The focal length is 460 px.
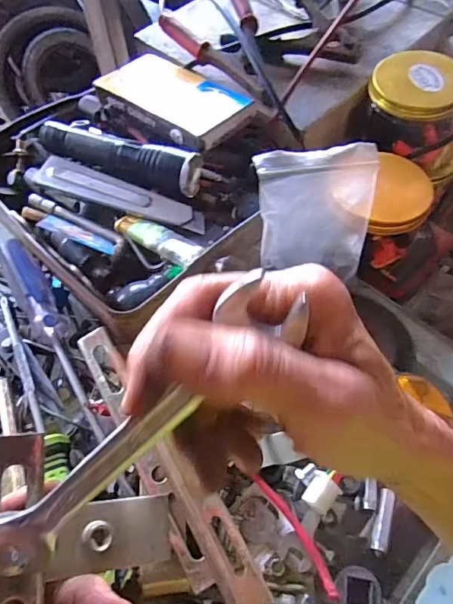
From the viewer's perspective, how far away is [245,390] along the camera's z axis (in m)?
0.130

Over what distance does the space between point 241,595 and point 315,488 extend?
0.077 meters

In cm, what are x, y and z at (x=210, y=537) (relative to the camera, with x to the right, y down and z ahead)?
(-0.9, 13.4, 26.1)

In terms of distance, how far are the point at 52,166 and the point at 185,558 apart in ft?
1.054

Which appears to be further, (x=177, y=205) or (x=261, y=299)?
(x=177, y=205)

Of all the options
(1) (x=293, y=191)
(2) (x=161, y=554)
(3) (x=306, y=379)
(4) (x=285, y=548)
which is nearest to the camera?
(3) (x=306, y=379)

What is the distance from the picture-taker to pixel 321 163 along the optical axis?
1.090 feet

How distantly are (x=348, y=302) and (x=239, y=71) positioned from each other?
33.1 cm

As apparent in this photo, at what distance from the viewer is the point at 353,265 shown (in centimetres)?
36.1

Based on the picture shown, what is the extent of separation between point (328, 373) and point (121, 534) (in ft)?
0.437

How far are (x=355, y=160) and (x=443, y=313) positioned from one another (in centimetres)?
24.9

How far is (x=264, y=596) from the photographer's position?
0.834 feet

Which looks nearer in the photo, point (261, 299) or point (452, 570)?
point (261, 299)

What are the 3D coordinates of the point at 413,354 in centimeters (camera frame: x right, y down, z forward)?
(14.7, 4.1, 35.7)

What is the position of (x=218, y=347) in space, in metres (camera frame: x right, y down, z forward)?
(-0.002, 0.013, 0.133)

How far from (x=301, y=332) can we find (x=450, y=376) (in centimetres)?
26.0

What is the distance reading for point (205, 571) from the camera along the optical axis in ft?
0.841

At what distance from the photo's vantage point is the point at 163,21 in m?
0.438

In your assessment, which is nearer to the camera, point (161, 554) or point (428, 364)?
point (161, 554)

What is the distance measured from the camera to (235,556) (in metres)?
0.263

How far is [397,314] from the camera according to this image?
0.373 metres

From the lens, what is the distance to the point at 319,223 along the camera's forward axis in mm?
352

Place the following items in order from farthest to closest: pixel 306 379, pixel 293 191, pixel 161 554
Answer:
1. pixel 293 191
2. pixel 161 554
3. pixel 306 379
